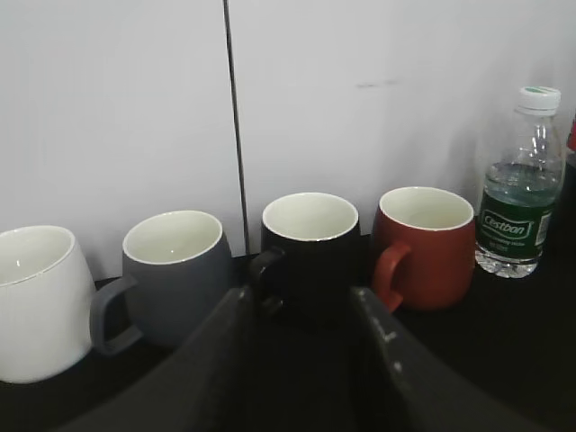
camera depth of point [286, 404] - 28.5 cm
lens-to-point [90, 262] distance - 41.9 cm
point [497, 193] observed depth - 38.0 cm
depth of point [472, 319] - 34.8 cm
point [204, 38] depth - 35.9 cm
